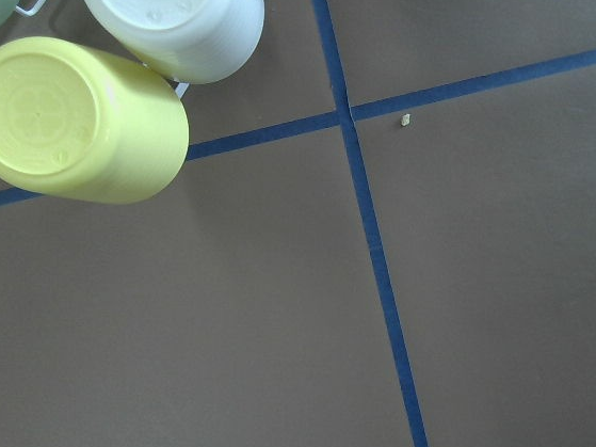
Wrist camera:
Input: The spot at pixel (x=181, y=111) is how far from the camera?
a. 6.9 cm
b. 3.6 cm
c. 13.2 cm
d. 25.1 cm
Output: d. 25.1 cm
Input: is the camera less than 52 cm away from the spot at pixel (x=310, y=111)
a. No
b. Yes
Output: b. Yes
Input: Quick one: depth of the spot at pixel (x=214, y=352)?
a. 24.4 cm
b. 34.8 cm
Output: b. 34.8 cm
